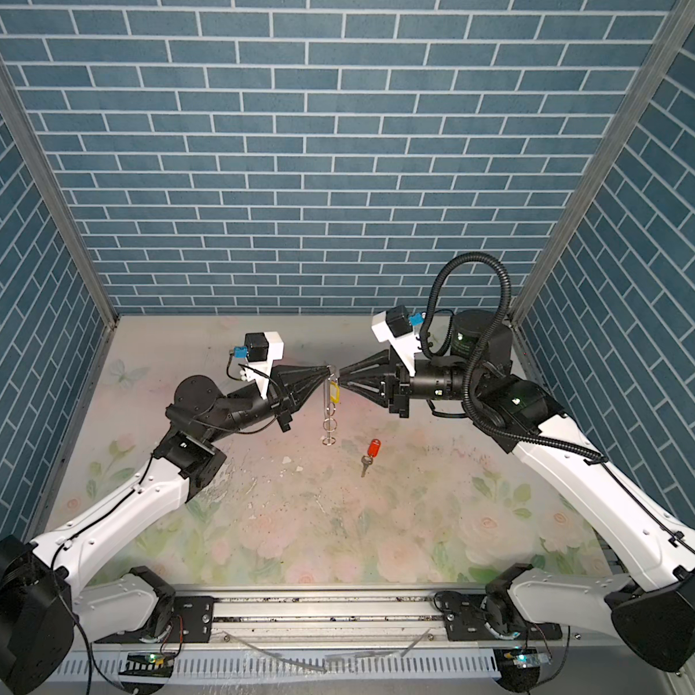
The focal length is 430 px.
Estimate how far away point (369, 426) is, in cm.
101.1
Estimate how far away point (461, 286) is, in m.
1.20
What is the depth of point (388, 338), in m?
0.56
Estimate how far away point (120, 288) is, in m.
1.20
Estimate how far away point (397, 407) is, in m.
0.59
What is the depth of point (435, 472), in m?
0.93
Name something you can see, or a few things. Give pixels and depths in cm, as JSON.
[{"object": "key with red tag", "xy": [374, 447], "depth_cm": 96.6}]
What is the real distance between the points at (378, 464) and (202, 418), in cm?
53.1
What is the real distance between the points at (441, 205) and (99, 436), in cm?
96.3
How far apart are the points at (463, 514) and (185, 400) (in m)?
0.65
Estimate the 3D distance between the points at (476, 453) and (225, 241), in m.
0.79
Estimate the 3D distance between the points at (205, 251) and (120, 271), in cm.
24.5
